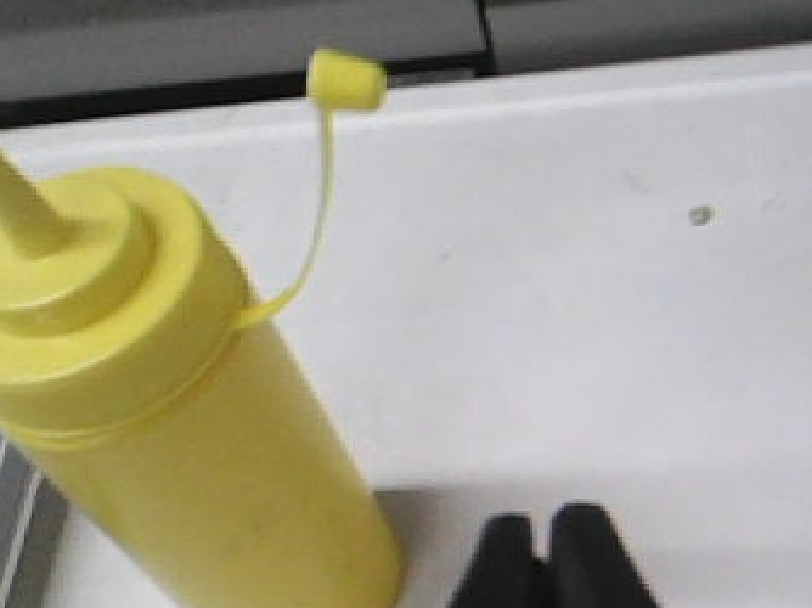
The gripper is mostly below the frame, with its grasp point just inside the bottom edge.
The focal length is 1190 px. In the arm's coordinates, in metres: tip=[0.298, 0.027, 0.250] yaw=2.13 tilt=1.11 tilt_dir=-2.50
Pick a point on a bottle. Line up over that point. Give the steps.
Bottle: pixel (100, 322)
Going straight down, the gripper lands: below the image
Error right in the image ≈ -0.103 m
Error up in the image ≈ 0.100 m
Image right, in the arm's axes = (cos(yaw), sin(yaw)) = (cos(2.13), sin(2.13)) = (-0.531, 0.848)
Image up, in the arm's axes = (-sin(yaw), cos(yaw)) = (-0.848, -0.531)
Move = error right × image right + error up × image up = -0.103 × (-0.531, 0.848) + 0.100 × (-0.848, -0.531) = (-0.030, -0.140) m
New position = tip + move = (0.298, 0.027) + (-0.030, -0.140) = (0.268, -0.113) m
Distance to move = √((-0.030)² + (-0.140)²) = 0.143 m
Lined up already (within 0.02 m)? 0.143 ≥ 0.02, so no
